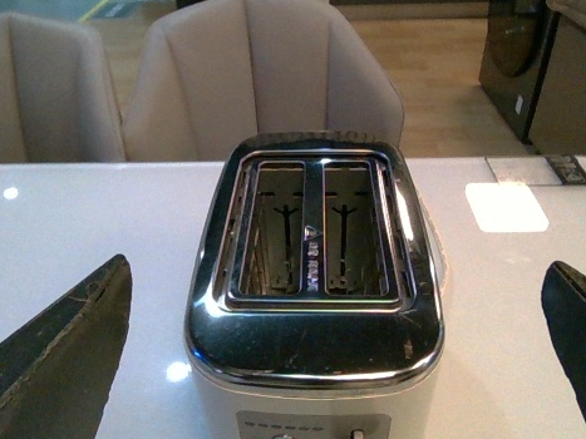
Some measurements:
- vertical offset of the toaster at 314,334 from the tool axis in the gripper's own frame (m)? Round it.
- It's 0.15 metres down.
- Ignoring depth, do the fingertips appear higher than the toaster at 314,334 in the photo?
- Yes.
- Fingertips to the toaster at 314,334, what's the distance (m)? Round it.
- The gap is 0.19 metres.
